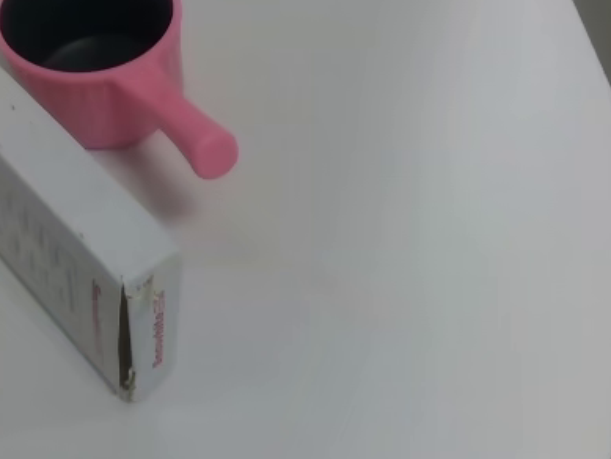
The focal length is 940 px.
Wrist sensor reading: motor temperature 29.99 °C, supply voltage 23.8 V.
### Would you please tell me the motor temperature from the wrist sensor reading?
The motor temperature is 29.99 °C.

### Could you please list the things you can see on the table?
A handled pot and a box

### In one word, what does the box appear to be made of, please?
Cardboard

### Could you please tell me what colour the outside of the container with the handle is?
Bright pink

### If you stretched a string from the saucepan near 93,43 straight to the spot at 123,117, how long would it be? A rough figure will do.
Roughly 8 cm.

